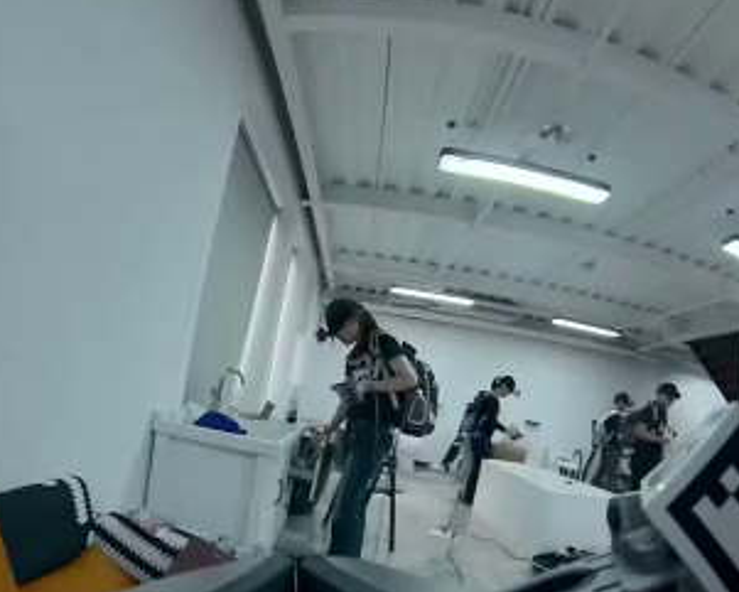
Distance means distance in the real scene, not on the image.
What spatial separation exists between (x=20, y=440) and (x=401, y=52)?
2449 mm

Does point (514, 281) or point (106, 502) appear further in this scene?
point (514, 281)

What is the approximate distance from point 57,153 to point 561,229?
12.426ft

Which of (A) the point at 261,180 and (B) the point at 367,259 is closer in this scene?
(A) the point at 261,180

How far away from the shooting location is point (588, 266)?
4.271 m

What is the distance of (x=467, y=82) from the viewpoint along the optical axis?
2.206 meters

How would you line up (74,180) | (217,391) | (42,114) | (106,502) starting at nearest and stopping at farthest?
1. (42,114)
2. (74,180)
3. (106,502)
4. (217,391)

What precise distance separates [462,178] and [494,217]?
0.521 metres

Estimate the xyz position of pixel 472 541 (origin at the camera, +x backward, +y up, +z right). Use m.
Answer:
(-2.592, -1.904, 0.919)

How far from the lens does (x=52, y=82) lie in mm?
611

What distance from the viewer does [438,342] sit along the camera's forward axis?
15.377ft

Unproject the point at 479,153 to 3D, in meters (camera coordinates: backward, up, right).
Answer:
(-2.413, 0.909, 0.710)

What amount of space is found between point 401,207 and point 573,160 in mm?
1447

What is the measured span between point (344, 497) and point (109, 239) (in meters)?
1.543

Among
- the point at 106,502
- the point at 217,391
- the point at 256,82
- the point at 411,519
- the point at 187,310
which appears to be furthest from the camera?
the point at 411,519

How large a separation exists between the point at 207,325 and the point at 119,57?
1.449 metres

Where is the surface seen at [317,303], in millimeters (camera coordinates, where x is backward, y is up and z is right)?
(-4608, -82, -630)

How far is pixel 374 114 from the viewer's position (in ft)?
8.470

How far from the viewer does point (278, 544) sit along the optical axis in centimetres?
187.5

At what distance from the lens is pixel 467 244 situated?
429.9cm

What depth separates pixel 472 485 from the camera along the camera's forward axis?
3809 mm

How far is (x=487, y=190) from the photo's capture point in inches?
131.00

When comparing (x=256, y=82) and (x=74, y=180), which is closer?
(x=74, y=180)
